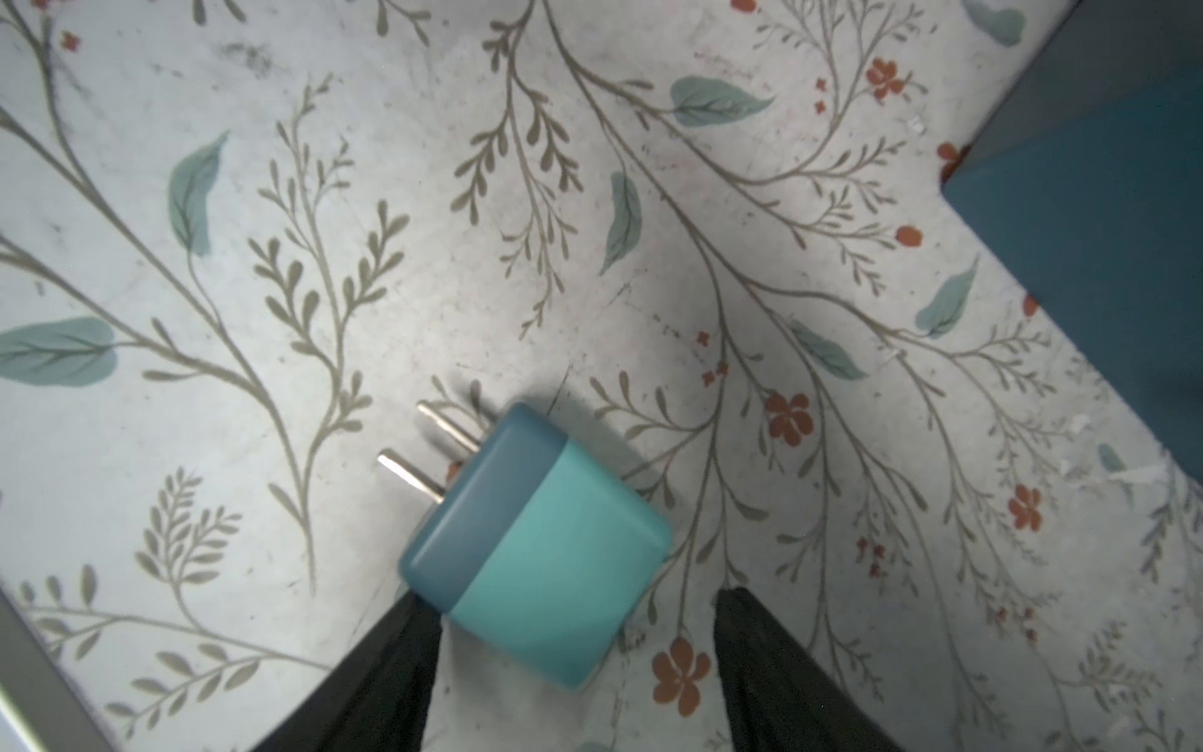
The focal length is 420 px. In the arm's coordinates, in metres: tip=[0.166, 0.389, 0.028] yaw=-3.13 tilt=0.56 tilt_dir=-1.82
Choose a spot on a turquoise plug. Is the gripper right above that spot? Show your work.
Turquoise plug: at (541, 546)
Where the gripper would land: (588, 611)
Offset right in the image: about -0.012 m
Offset up in the image: about 0.016 m
Image right, in the arm's axes = (cos(yaw), sin(yaw)) = (cos(-3.13), sin(-3.13)) = (-1.000, -0.012)
Image up, in the arm's axes = (-sin(yaw), cos(yaw)) = (0.012, -1.000)
Move = offset right * image right + offset up * image up = -0.012 * (-1.000, -0.012) + 0.016 * (0.012, -1.000) = (0.012, -0.016) m
New position = tip + move = (0.166, 0.389) + (0.012, -0.016) = (0.178, 0.373) m
Length of the move = sqrt(0.012^2 + (-0.016)^2) = 0.02000 m
Lined up (within 0.02 m)? 0.02000 >= 0.02, so no
